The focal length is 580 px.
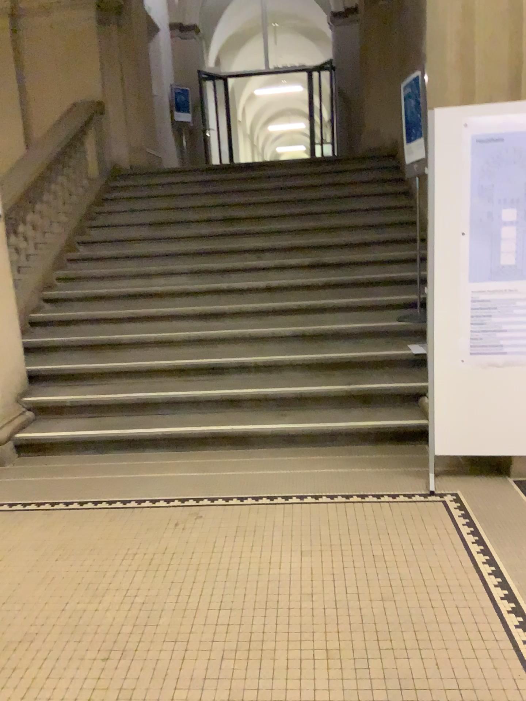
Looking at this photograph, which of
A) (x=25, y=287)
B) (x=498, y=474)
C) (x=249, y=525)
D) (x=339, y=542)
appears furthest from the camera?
(x=25, y=287)

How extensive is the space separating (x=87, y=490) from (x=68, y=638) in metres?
1.26

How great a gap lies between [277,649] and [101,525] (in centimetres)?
123

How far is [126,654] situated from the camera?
2020 millimetres

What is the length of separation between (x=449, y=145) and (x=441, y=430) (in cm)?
149

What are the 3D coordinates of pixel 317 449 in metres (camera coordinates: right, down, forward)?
(0.36, 0.68, 3.76)

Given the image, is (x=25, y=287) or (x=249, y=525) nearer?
(x=249, y=525)

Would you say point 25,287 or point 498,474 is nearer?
point 498,474

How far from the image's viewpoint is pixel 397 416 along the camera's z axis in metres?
3.82

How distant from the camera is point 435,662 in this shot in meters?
1.90

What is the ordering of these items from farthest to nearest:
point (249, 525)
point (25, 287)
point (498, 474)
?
point (25, 287) > point (498, 474) > point (249, 525)

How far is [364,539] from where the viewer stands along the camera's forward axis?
2646 millimetres

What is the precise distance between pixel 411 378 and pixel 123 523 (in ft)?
7.40

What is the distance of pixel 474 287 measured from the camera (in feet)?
9.84

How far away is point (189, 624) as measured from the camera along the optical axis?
215 cm

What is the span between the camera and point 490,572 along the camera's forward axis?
2.35 meters

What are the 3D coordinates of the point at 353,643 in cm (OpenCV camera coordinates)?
(32, 104, 201)

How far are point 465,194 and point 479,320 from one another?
0.65m

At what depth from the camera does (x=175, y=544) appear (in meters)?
2.70

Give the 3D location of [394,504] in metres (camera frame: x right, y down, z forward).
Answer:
(0.67, 0.81, 2.96)

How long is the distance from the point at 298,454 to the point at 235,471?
44 centimetres

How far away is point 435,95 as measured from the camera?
330 centimetres
